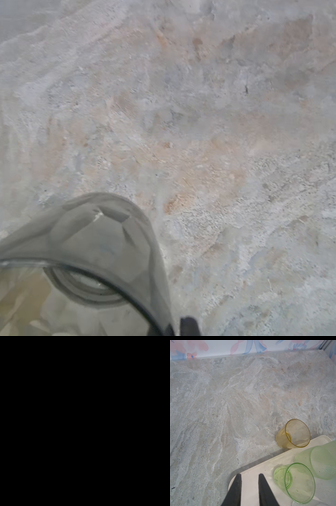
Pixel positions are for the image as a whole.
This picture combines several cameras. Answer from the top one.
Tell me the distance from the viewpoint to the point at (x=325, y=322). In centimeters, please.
About 28.5 centimeters.
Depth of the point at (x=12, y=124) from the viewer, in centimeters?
That's 37.7 centimeters.
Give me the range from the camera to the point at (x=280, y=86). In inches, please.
The camera is 13.4 inches from the point at (x=280, y=86).
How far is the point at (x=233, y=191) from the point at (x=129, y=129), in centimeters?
~13.2 centimeters
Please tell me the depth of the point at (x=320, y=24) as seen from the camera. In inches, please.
It's roughly 13.8 inches from the lens.
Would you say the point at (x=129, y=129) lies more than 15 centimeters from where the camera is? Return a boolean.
true
